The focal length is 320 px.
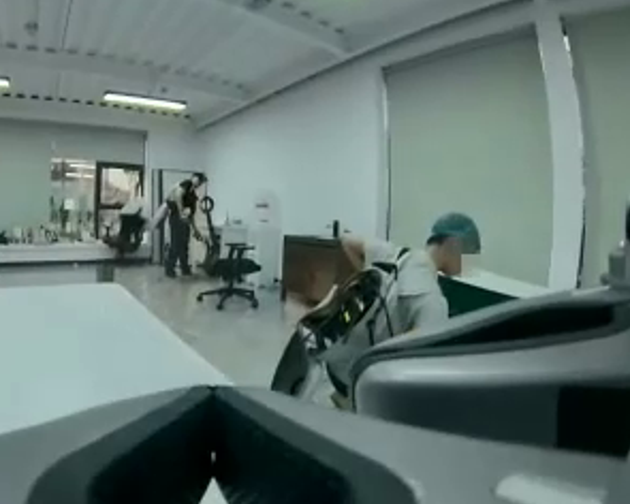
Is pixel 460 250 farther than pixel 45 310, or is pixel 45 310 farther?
pixel 460 250

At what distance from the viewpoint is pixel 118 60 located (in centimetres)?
296.9

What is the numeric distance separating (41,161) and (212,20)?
10.915 feet

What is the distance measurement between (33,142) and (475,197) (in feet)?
18.256

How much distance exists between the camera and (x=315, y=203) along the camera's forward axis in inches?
151.60

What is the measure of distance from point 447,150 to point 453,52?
2.966ft

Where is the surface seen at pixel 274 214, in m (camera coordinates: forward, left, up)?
(4.193, 0.516, 0.489)

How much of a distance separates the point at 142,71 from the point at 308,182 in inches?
98.43

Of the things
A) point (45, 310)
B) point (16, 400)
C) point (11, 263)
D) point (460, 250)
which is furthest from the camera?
point (11, 263)

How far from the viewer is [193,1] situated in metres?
2.216

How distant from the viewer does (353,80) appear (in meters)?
3.355

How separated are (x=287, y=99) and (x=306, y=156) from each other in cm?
88.5

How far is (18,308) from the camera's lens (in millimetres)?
859

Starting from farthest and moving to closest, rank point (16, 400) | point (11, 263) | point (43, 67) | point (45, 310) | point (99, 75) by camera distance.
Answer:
point (11, 263)
point (99, 75)
point (43, 67)
point (45, 310)
point (16, 400)

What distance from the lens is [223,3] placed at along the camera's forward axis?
6.657 ft

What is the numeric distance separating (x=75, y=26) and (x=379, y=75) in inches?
123.02

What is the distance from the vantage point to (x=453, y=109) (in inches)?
111.08

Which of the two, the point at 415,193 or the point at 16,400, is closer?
the point at 16,400

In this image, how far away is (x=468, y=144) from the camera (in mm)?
2773

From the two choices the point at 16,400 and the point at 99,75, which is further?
the point at 99,75

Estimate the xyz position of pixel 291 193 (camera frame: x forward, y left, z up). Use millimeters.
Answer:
(4081, 280, 745)

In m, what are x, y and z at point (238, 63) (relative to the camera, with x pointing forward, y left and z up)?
(3.493, 0.821, 2.317)

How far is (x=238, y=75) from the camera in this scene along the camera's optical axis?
3.836 metres
